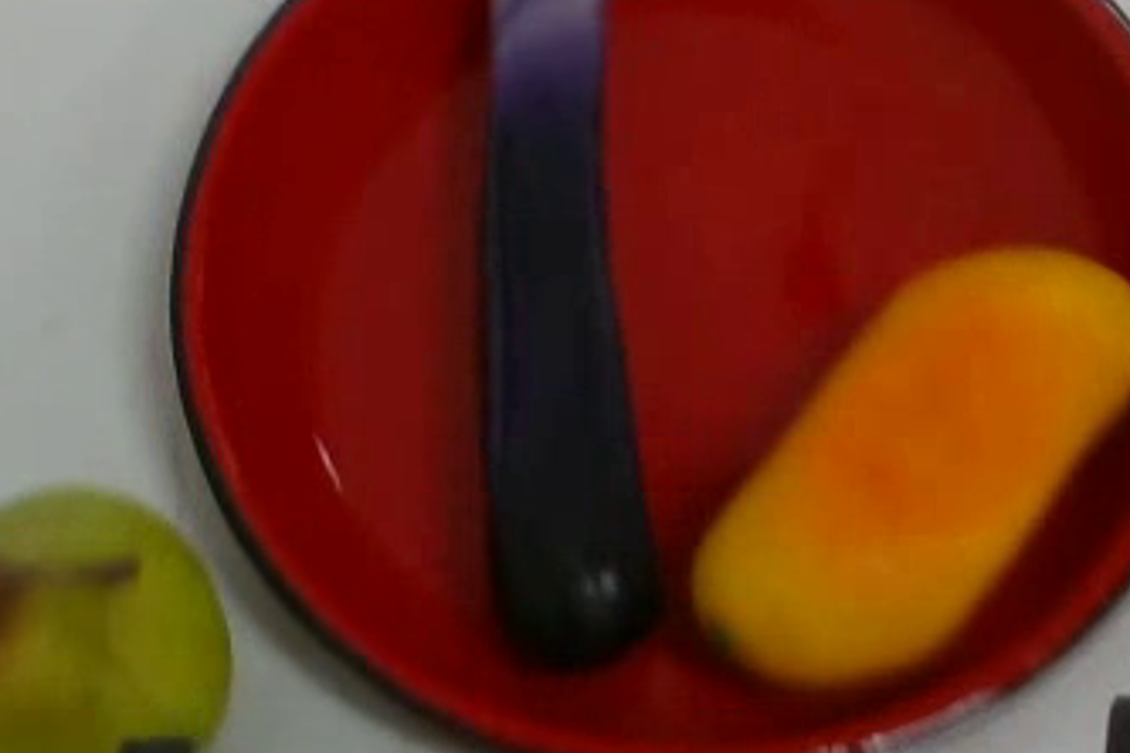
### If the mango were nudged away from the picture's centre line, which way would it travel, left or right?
right

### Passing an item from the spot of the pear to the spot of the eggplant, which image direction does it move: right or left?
right

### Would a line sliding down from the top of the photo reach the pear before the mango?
no

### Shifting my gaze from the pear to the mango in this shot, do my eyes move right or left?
right

